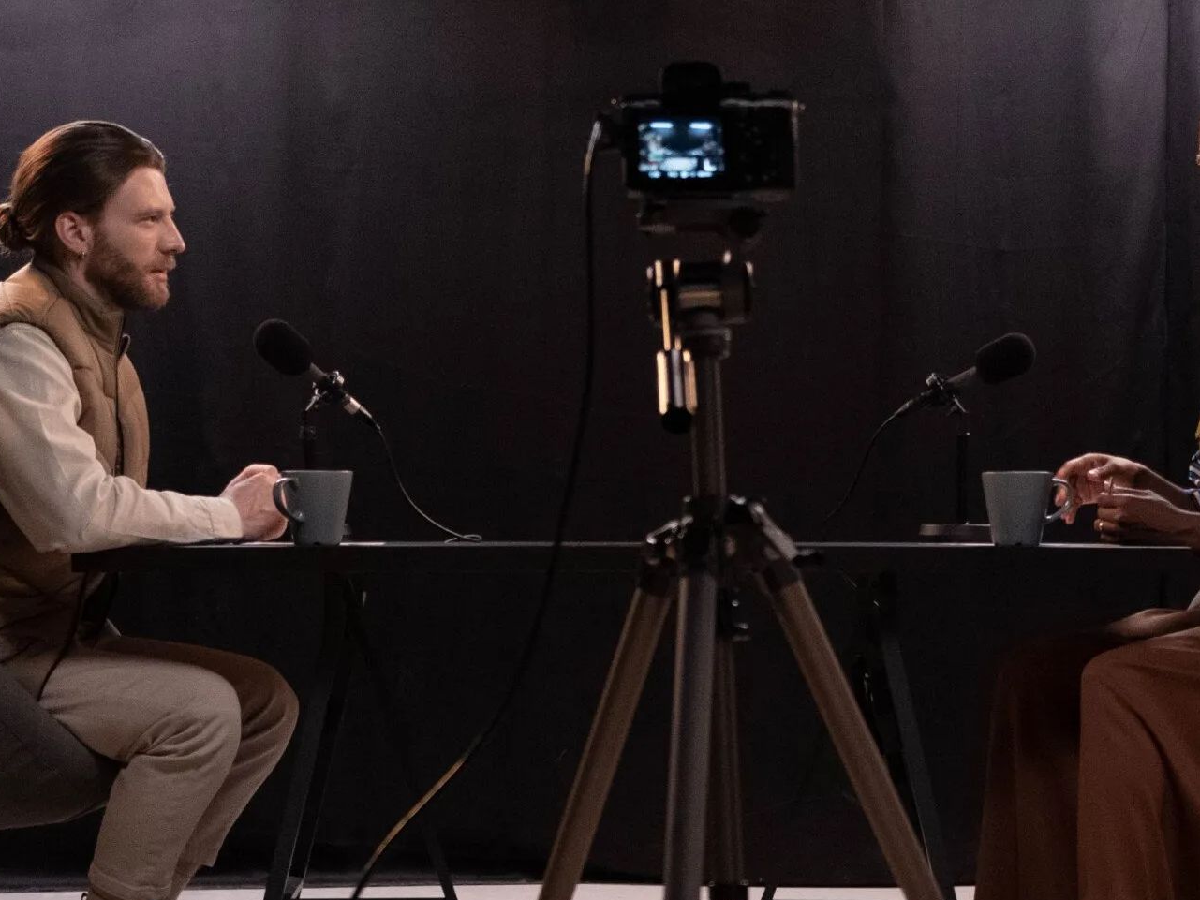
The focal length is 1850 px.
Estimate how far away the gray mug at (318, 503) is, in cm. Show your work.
Edge pixels: (274, 500), (349, 500)
True size across the line of sight ≈ 10.3 cm
Size in the image = 349 - 274 = 75 px
Depth = focal length × true size / size in the image = 1850 × 10.3 / 75 = 254.1 cm
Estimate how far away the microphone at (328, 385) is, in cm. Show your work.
Edge pixels: (256, 327), (373, 424)
True size across the line of sight ≈ 22.3 cm
Size in the image = √((373 - 256)² + (424 - 327)²) = 152 px
Depth = focal length × true size / size in the image = 1850 × 22.3 / 152 = 271.4 cm
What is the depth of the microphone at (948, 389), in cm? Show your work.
Edge pixels: (898, 415), (1033, 341)
True size across the line of sight ≈ 22.8 cm
Size in the image = √((1033 - 898)² + (415 - 341)²) = 154 px
Depth = focal length × true size / size in the image = 1850 × 22.8 / 154 = 273.9 cm
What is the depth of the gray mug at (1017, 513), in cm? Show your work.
Edge pixels: (982, 484), (1064, 484)
True size across the line of sight ≈ 11.4 cm
Size in the image = 1064 - 982 = 82 px
Depth = focal length × true size / size in the image = 1850 × 11.4 / 82 = 257.2 cm
